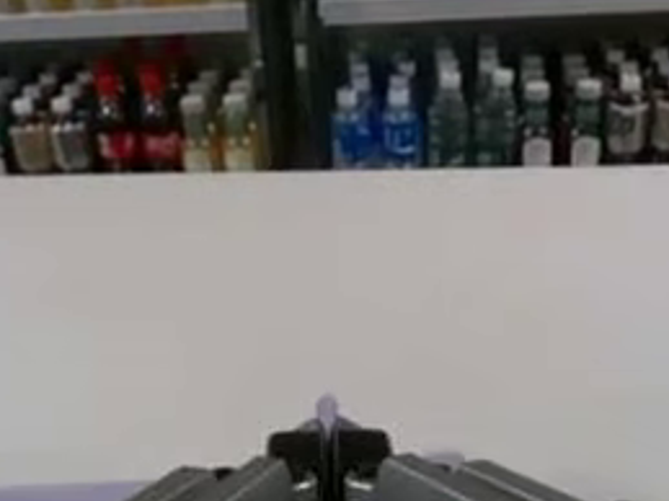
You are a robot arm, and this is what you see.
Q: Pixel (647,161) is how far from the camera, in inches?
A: About 54.8 in.
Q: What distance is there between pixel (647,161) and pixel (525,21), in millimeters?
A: About 338 mm.
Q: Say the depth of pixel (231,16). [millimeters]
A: About 1313 mm.
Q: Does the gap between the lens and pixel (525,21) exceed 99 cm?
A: Yep.
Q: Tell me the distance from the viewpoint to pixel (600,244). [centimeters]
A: About 47.7 cm.
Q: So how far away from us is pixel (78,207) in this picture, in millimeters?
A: About 558 mm.
